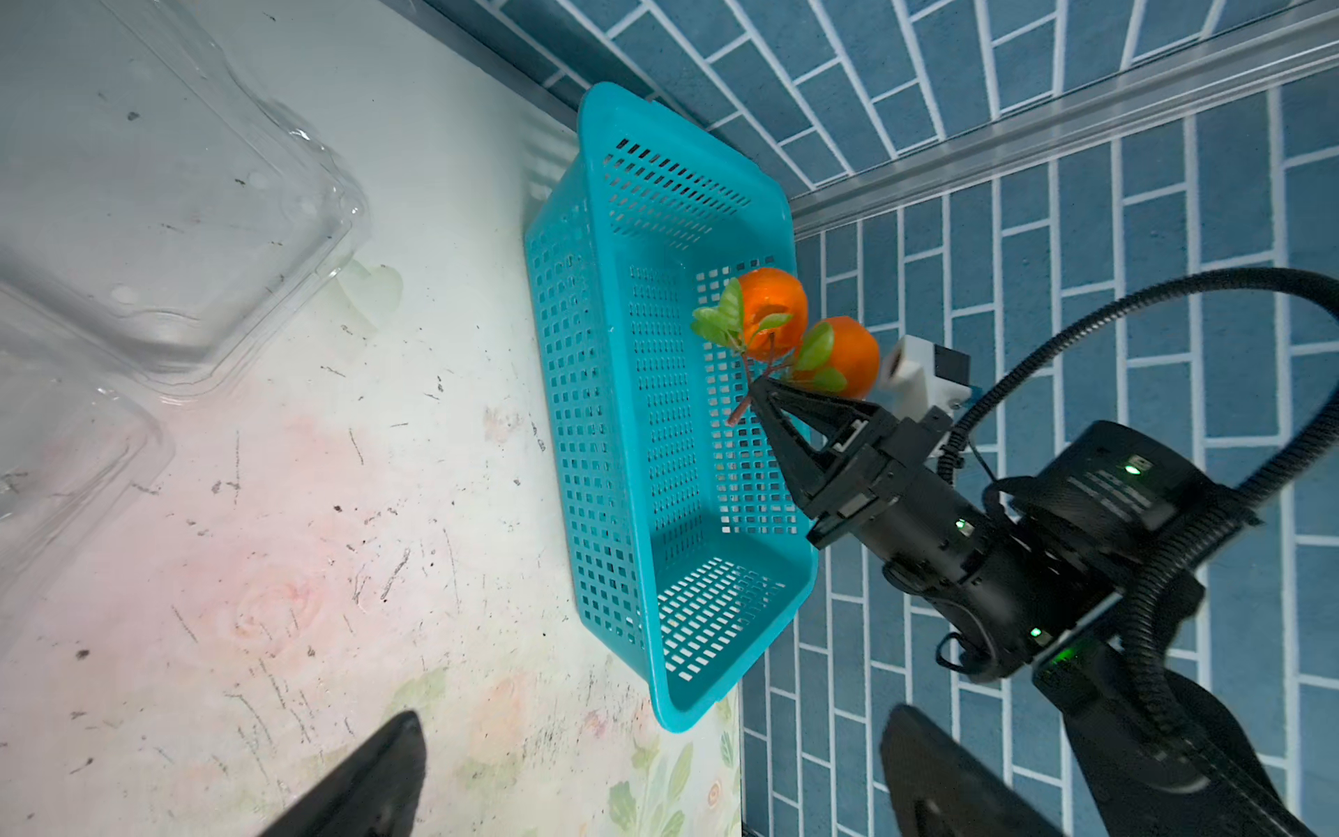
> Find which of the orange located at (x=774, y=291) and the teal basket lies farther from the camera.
The teal basket
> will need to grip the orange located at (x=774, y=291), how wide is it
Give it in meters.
0.048 m
